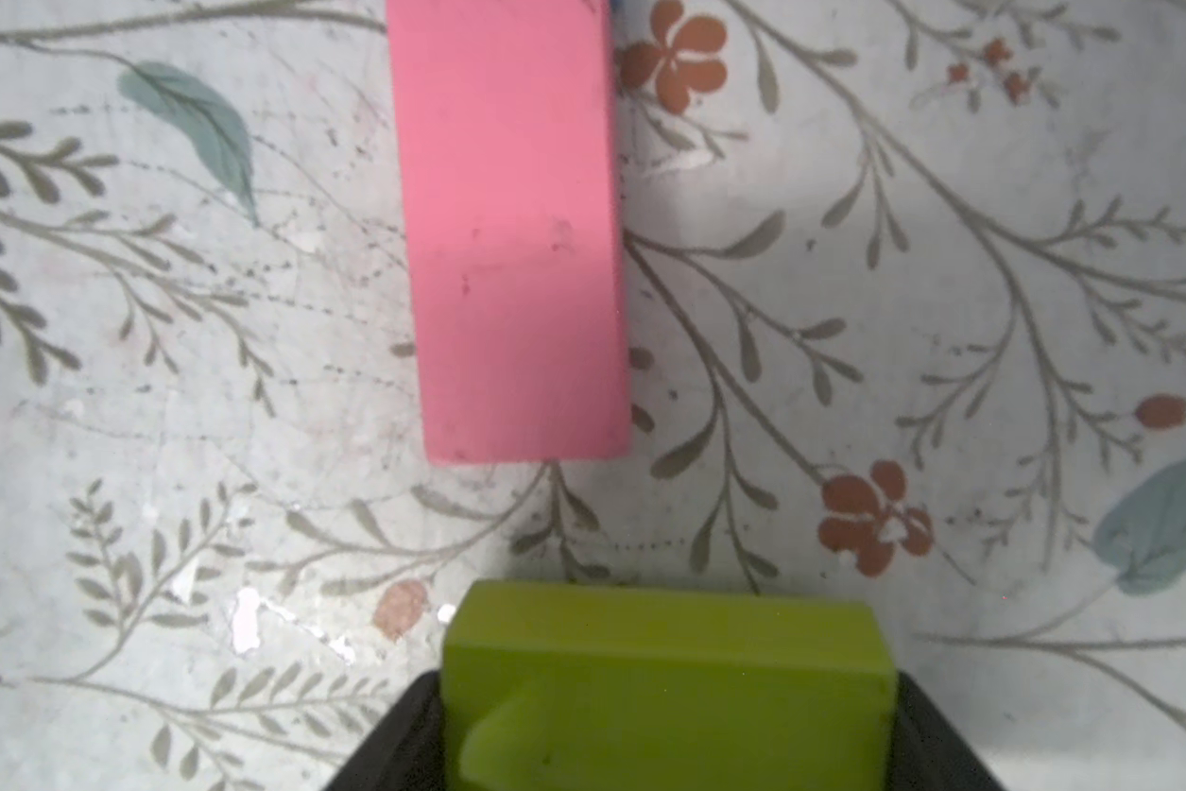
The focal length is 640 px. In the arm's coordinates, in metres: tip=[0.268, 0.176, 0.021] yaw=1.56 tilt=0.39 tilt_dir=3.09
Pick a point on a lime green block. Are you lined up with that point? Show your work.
Lime green block: pixel (662, 721)
Going straight down, the gripper lands at: (673, 708)
Offset right in the image ~ -0.002 m
Offset up in the image ~ 0.006 m (as if seen from straight overhead; perspective puts the point's pixel below the landing spot)
Image right, in the arm's axes = (cos(yaw), sin(yaw)) = (cos(1.56), sin(1.56)) = (0.011, 1.000)
Image up, in the arm's axes = (-sin(yaw), cos(yaw)) = (-1.000, 0.011)
Move = offset right * image right + offset up * image up = -0.002 * (0.011, 1.000) + 0.006 * (-1.000, 0.011) = (-0.006, -0.002) m
Target = tip + move = (0.268, 0.176) + (-0.006, -0.002) = (0.262, 0.174) m
Length of the move = sqrt((-0.006)**2 + (-0.002)**2) = 0.006 m
Lined up (within 0.02 m)? 0.006 < 0.02, so yes
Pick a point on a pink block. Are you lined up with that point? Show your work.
Pink block: pixel (513, 211)
Going straight down, the gripper lands at: (673, 708)
Offset right in the image ~ -0.023 m
Offset up in the image ~ 0.069 m
Image right, in the arm's axes = (cos(yaw), sin(yaw)) = (cos(1.56), sin(1.56)) = (0.011, 1.000)
Image up, in the arm's axes = (-sin(yaw), cos(yaw)) = (-1.000, 0.011)
Move = offset right * image right + offset up * image up = -0.023 * (0.011, 1.000) + 0.069 * (-1.000, 0.011) = (-0.069, -0.022) m
Target = tip + move = (0.268, 0.176) + (-0.069, -0.022) = (0.199, 0.154) m
Length of the move = sqrt((-0.069)**2 + (-0.022)**2) = 0.072 m
Lined up (within 0.02 m)? 0.072 >= 0.02, so no
